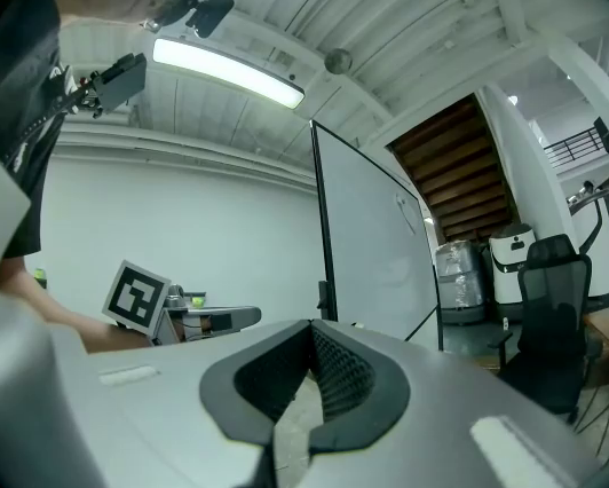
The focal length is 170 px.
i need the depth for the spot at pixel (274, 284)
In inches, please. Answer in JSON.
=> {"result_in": 85.5}
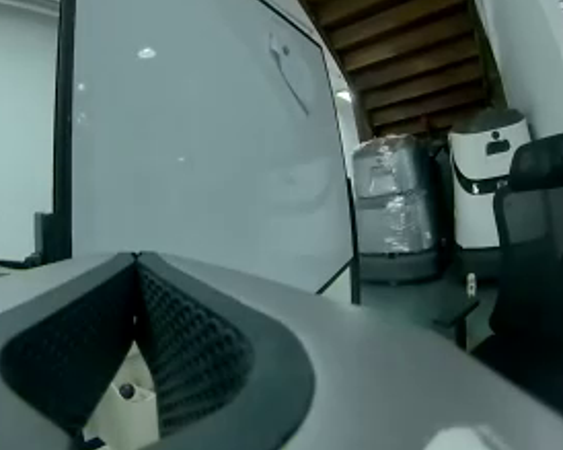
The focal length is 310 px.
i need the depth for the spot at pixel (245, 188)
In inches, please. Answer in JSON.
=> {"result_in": 27.1}
